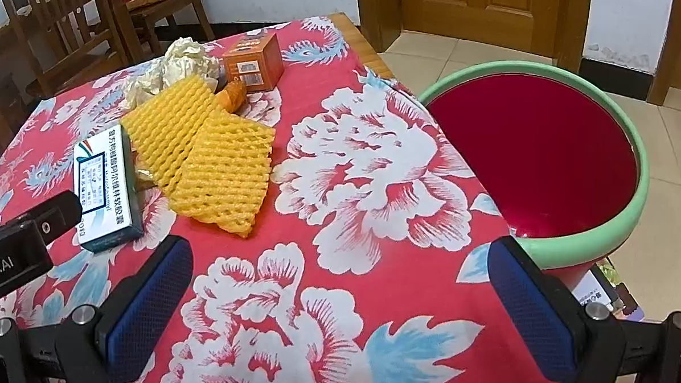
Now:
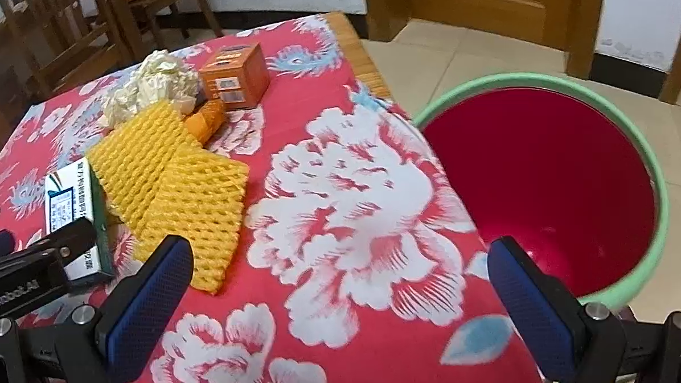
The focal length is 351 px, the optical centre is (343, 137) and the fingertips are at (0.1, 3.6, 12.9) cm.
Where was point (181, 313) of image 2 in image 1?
[212, 260]
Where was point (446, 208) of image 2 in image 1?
[449, 160]
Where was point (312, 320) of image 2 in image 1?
[338, 253]
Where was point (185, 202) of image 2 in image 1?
[219, 157]
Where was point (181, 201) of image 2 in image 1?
[215, 156]
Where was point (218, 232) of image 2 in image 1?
[250, 181]
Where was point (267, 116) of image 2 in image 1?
[284, 97]
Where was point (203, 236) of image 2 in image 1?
[236, 185]
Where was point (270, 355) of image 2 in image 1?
[301, 286]
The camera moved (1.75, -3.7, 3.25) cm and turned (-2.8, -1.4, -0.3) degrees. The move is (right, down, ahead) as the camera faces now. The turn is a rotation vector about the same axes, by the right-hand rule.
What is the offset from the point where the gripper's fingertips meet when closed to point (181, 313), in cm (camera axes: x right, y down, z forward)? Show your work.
In image 1: (212, 260)
Lens distortion: too large to triangulate
Depth ≈ 16.5 cm
Right of the camera ≈ -9.2 cm
Down from the camera ≈ 10.0 cm
Offset = (right, down, depth) − fingertips = (-9.2, 10.0, 16.5) − (0.1, 3.6, 12.9) = (-9.3, 6.4, 3.6) cm
Would closing now pinch that exact spot? no
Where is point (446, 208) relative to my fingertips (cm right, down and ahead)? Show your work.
In image 1: (449, 160)
Lens distortion: small
With the camera's turn undone = (449, 160) rotated by (2.8, 1.4, 0.3) degrees = (458, 144)
Shift in y = 144 − 208 = -64 px
Pixels from centre = 144 − 137 = 7 px
Depth = (focal length × move down − pixels from centre × move ahead) ÷ shift = (351 × (-3.7) − 7 × 3.25) ÷ (-64) = (-1298.7 − 22.75) ÷ (-64) = -1321.45 ÷ (-64) = 20.6 cm
Right of the camera ≈ 6.3 cm
Down from the camera ≈ 4.4 cm
Offset = (right, down, depth) − fingertips = (6.3, 4.4, 20.6) − (0.1, 3.6, 12.9) = (6.2, 0.8, 7.7) cm
Would closing now pinch that exact spot? no
